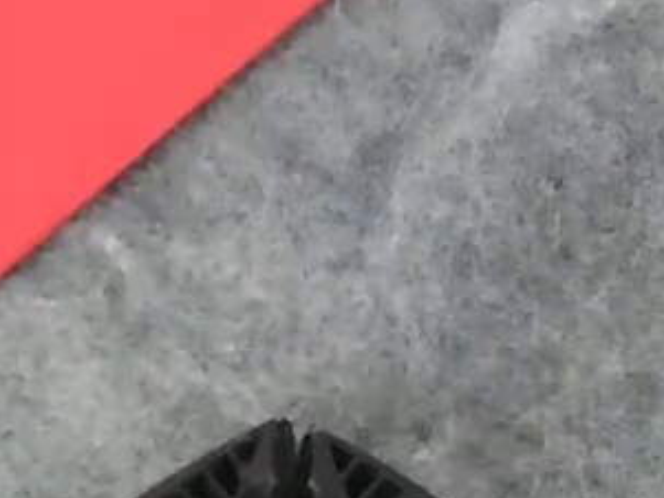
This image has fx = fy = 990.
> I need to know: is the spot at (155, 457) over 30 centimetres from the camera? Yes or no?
No.
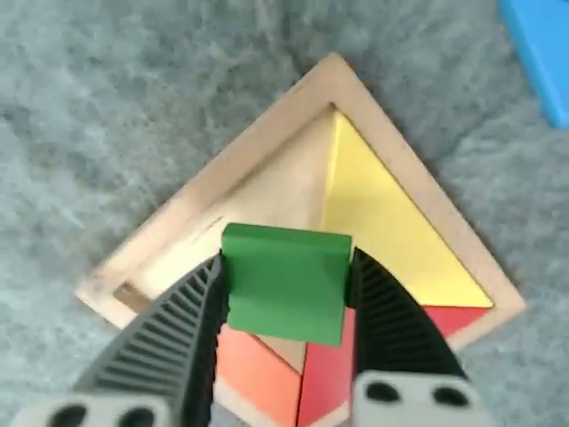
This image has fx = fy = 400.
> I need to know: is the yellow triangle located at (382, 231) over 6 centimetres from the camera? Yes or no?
Yes.
